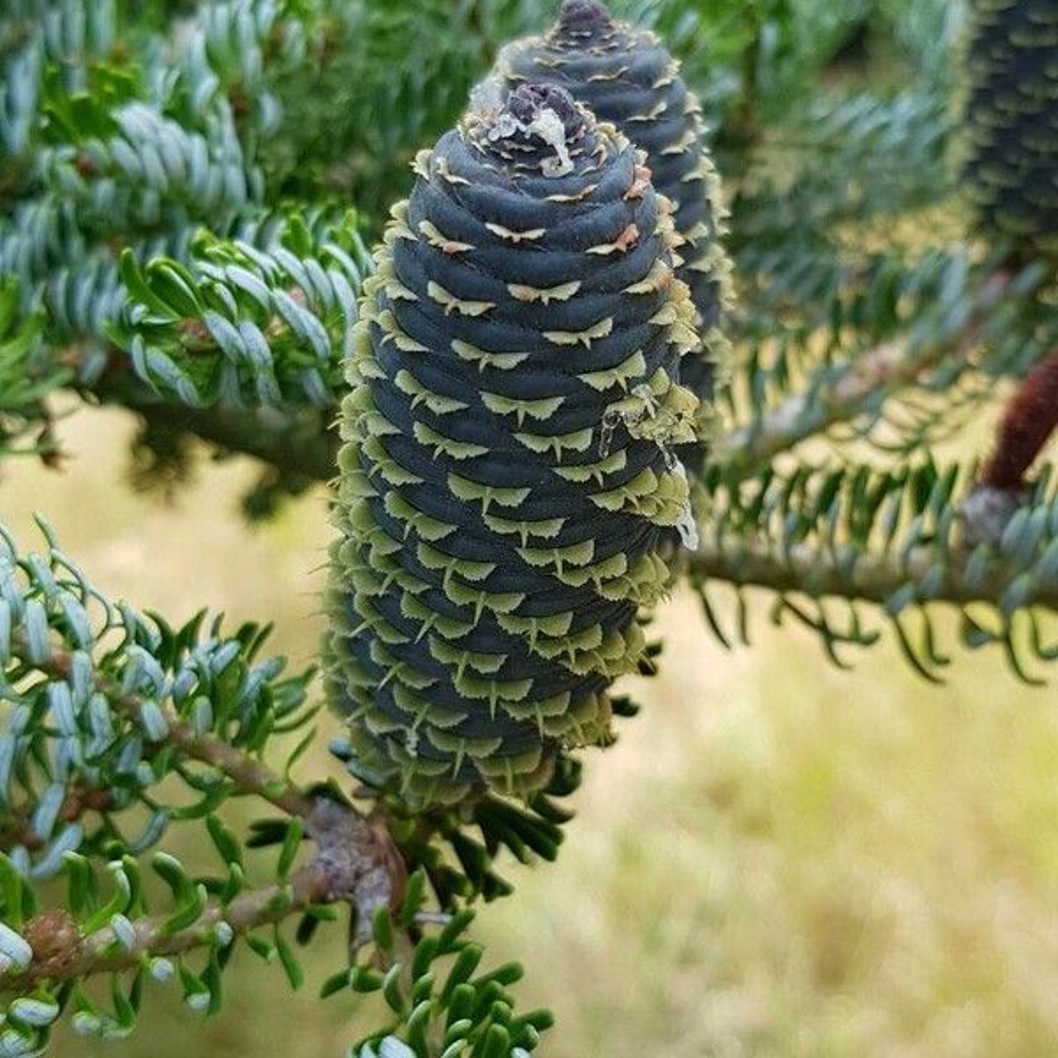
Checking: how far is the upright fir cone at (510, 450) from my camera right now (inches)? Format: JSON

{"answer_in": 7}

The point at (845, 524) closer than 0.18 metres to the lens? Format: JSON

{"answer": false}

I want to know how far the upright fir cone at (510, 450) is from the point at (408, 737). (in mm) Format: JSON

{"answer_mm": 35}

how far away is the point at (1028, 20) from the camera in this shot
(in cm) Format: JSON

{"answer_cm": 25}

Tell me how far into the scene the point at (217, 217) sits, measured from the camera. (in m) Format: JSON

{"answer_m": 0.23}

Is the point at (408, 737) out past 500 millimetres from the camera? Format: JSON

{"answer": false}

